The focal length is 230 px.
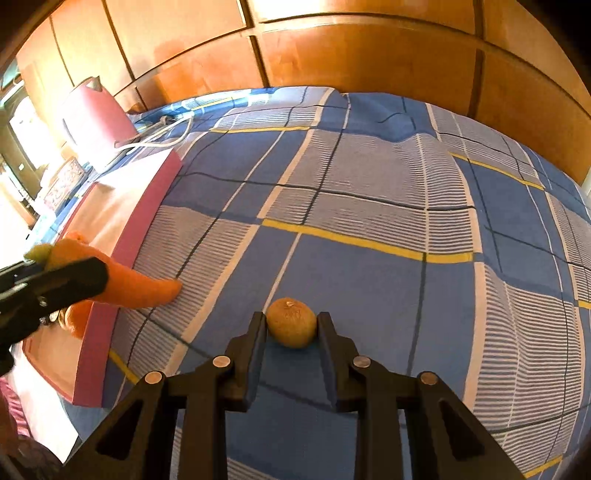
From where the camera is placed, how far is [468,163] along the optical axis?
18.1 cm

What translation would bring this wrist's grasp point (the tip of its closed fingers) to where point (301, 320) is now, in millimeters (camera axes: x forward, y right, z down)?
(-20, 4, -5)

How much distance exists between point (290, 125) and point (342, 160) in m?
0.106

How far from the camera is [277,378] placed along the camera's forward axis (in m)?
0.110

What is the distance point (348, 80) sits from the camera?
0.292 metres

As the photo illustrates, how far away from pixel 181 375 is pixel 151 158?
0.287 metres

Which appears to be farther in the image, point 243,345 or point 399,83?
point 399,83

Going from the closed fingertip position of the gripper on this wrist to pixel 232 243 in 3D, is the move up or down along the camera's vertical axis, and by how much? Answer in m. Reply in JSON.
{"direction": "up", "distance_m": 0.047}

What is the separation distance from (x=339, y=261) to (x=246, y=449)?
130 millimetres

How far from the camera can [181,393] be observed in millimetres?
63

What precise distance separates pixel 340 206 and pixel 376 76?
29.4 centimetres

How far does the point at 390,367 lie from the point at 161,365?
140 mm

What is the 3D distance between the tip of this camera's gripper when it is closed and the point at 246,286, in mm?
39

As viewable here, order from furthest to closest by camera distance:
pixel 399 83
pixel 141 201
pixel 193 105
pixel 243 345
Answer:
pixel 193 105
pixel 399 83
pixel 141 201
pixel 243 345

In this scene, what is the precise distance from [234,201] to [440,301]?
0.601 ft

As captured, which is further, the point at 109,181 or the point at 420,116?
the point at 109,181

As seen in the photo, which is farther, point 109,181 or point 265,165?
point 109,181

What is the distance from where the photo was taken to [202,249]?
17.2cm

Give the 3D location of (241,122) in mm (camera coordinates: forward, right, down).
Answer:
(295, -75, -206)

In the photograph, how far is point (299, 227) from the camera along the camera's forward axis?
0.170 m

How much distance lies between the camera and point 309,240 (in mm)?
162

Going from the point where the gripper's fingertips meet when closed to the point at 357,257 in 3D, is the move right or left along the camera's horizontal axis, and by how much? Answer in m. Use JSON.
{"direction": "right", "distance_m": 0.043}

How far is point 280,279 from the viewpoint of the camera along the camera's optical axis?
0.483ft

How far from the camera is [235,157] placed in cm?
24.3

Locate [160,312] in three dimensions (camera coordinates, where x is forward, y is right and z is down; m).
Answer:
(0.143, -0.095, 0.041)

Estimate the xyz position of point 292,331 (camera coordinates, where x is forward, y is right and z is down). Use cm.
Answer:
(10.7, 0.1, 3.6)

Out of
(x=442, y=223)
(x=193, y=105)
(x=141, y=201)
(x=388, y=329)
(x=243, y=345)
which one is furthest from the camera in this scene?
(x=193, y=105)
